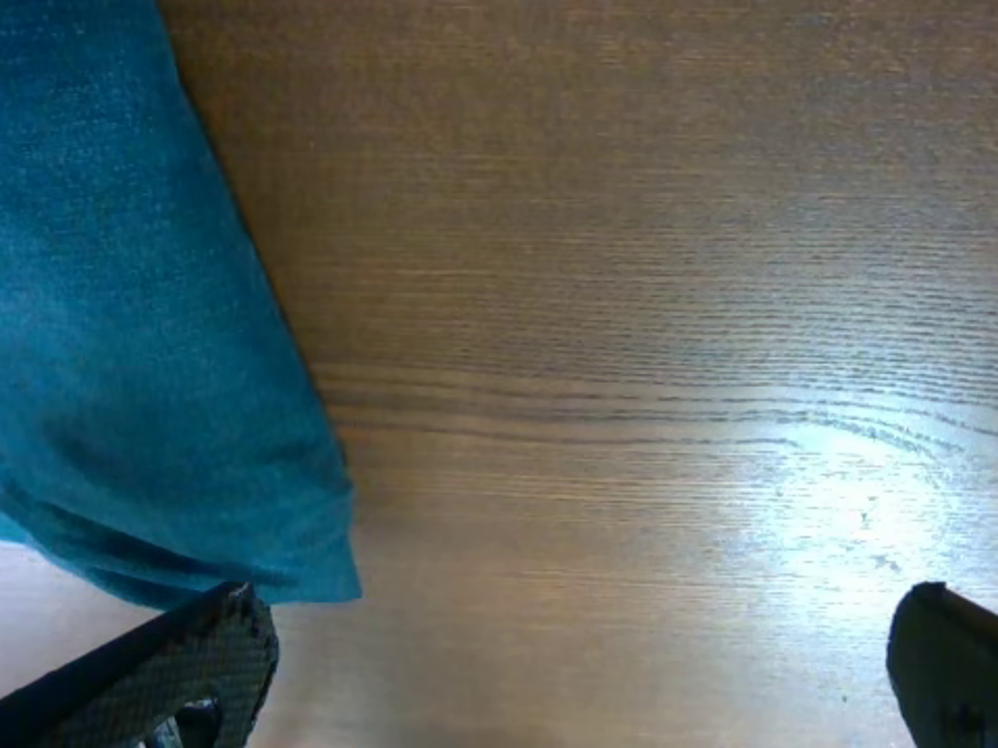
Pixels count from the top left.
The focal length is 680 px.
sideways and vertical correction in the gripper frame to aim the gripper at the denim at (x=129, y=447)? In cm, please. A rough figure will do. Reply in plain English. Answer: The alignment correction needed for the denim at (x=129, y=447) in the gripper's frame is 15 cm to the left and 4 cm down.
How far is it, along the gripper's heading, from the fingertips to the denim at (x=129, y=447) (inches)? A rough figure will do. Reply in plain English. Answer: The along-axis distance from the fingertips to the denim at (x=129, y=447) works out to 5 in.
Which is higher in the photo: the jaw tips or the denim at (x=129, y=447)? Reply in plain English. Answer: In the photo, the denim at (x=129, y=447) appears higher than the jaw tips.
